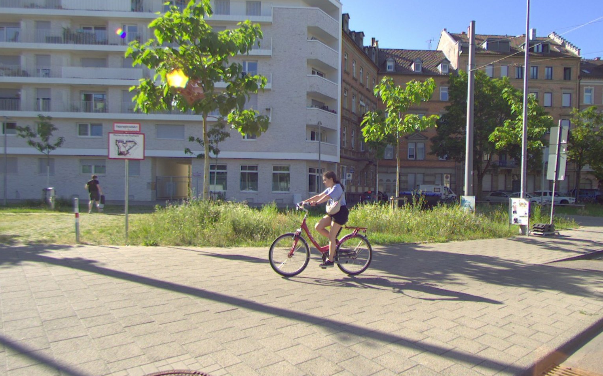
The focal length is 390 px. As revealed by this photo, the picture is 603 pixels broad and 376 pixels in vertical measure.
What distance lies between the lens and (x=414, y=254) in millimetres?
8239

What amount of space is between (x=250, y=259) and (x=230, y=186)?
2816cm

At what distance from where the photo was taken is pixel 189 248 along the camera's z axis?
8.24 metres

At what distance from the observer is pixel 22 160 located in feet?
116

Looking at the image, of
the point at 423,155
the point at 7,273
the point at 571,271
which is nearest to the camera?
the point at 7,273

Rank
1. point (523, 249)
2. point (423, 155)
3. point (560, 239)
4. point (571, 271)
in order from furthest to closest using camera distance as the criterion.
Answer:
point (423, 155) → point (560, 239) → point (523, 249) → point (571, 271)

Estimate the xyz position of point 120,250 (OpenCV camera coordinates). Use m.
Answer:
(-3.48, 1.17, 7.79)

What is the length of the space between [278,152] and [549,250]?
86.2 feet

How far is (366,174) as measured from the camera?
152 ft

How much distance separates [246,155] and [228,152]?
4.94 feet

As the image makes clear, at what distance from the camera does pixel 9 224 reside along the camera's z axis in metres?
12.3

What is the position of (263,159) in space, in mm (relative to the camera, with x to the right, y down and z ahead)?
(-3320, -2386, 34822)

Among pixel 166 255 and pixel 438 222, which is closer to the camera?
pixel 166 255

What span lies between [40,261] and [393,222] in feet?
29.0

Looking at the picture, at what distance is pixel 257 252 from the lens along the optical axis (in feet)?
26.1

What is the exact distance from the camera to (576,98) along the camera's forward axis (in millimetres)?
49001

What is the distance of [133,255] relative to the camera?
729cm

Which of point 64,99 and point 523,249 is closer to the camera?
point 523,249

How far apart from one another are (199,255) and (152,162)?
30.2 meters

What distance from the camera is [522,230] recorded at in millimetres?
13161

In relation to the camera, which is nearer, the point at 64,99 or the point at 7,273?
the point at 7,273

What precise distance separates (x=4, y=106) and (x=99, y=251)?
114ft

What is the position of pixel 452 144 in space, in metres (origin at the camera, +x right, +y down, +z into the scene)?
(12.30, -3.41, 31.51)
